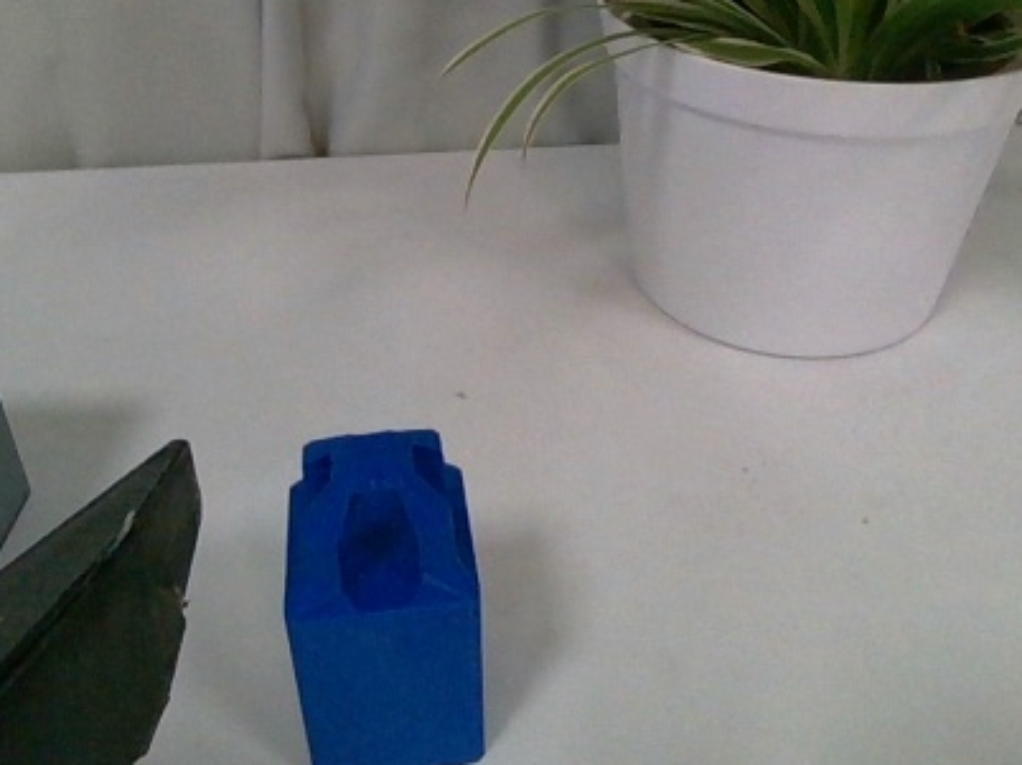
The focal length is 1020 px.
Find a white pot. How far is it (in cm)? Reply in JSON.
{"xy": [802, 207], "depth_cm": 36.2}
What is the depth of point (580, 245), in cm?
48.5
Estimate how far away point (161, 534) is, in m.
0.089
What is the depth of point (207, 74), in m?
0.525
